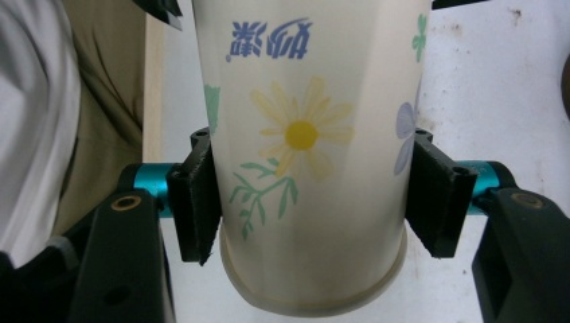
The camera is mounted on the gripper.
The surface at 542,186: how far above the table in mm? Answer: 0mm
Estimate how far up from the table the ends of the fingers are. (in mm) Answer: 81mm
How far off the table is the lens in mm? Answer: 192mm
